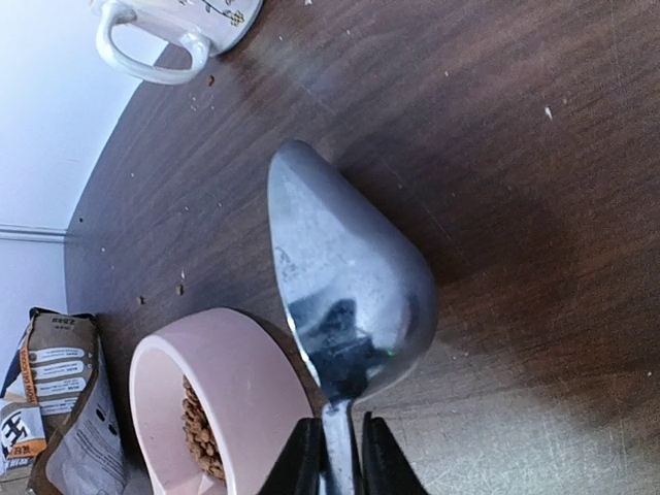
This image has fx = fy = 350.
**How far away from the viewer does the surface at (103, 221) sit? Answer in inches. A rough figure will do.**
17in

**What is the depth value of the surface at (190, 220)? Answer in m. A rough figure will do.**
0.26m

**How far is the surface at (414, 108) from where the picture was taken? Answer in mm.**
150mm

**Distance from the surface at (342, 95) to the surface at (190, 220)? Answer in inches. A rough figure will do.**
6in

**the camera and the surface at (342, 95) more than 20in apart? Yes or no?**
No

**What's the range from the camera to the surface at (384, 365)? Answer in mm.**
90mm

